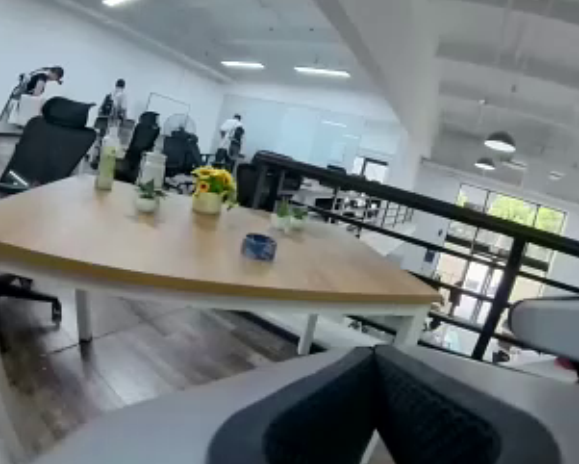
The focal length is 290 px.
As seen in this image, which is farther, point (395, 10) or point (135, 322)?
point (395, 10)

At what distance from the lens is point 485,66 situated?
3.422m

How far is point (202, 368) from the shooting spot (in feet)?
4.466

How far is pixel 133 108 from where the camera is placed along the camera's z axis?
208.97 inches

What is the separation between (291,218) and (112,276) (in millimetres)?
736

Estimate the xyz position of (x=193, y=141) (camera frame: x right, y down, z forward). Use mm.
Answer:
(-1594, -1430, 4671)

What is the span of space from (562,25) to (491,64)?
1.347 m

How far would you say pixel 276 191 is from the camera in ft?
5.906

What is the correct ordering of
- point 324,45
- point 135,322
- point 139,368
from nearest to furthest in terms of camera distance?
point 139,368 < point 135,322 < point 324,45

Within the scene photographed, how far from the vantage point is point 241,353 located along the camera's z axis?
1.528 m

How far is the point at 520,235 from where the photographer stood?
107.5cm

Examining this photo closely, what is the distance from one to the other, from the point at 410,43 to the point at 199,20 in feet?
14.017

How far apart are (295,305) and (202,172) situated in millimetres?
636

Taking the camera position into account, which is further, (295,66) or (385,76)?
(295,66)

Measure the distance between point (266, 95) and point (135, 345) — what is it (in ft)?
19.074

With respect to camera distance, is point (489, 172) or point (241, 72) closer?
point (489, 172)

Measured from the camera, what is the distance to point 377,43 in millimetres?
2301

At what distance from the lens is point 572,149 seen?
404.0cm

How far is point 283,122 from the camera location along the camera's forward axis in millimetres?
5924

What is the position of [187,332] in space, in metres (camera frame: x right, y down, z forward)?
(-0.572, 0.547, 1.609)

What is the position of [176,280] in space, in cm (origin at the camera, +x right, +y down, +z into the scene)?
(-21.9, 9.2, 56.8)

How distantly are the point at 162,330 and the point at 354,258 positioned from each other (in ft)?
3.891

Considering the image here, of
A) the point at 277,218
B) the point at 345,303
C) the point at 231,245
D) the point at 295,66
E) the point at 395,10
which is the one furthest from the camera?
the point at 295,66
